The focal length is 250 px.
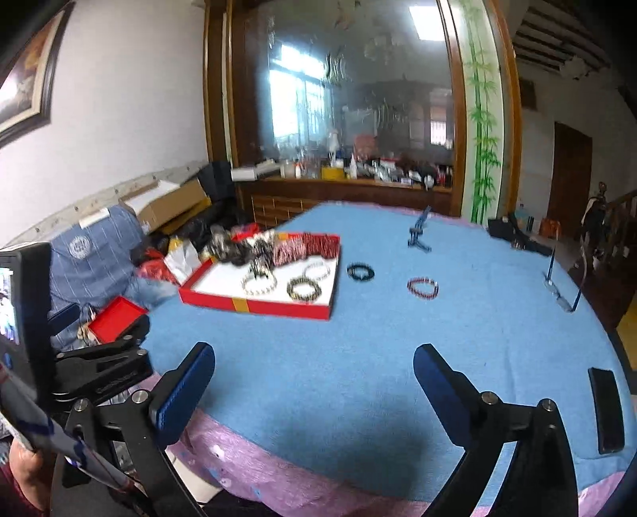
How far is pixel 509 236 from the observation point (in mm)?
603

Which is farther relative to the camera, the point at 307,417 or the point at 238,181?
the point at 238,181

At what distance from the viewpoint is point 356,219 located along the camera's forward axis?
76.1 centimetres

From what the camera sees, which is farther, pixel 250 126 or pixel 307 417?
pixel 250 126

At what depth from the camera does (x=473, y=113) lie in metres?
0.74

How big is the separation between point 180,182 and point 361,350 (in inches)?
69.27

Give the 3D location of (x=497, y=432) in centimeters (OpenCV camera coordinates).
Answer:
(5.5, 4.8, 4.6)

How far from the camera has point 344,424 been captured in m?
0.21

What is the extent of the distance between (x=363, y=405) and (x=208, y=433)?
167 mm

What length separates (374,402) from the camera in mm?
233

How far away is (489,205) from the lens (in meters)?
0.91

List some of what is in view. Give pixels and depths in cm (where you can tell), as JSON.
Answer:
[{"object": "blue tablecloth", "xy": [358, 358], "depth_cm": 29.2}, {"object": "red-beaded bracelet", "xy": [423, 288]}, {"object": "shallow red cardboard tray", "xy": [254, 305], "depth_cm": 36.1}, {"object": "black bracelet", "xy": [360, 273]}]

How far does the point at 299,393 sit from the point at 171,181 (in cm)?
174.0

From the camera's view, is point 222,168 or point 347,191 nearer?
point 347,191

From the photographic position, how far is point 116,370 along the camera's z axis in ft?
0.36

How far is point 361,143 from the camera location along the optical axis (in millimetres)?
1084

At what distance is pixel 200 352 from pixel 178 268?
3.253 ft

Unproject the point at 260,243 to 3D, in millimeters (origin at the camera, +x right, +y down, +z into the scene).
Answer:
(-105, -61, 466)
